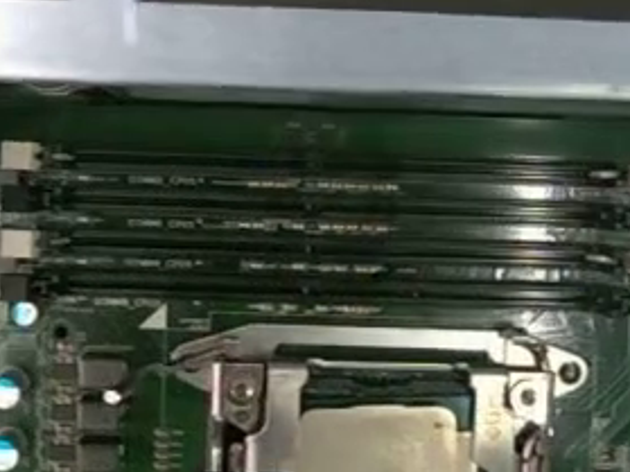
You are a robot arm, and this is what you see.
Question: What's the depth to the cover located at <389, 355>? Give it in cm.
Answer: 22.7 centimetres

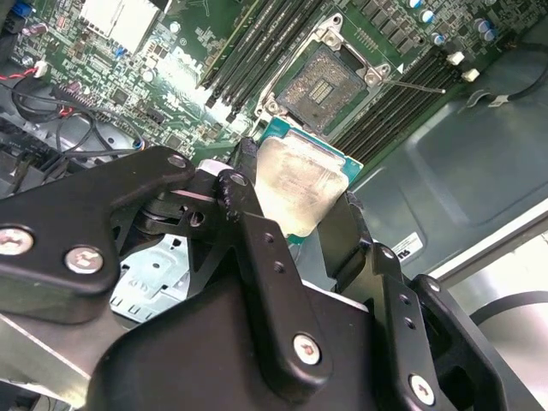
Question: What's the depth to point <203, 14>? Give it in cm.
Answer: 25.5 centimetres

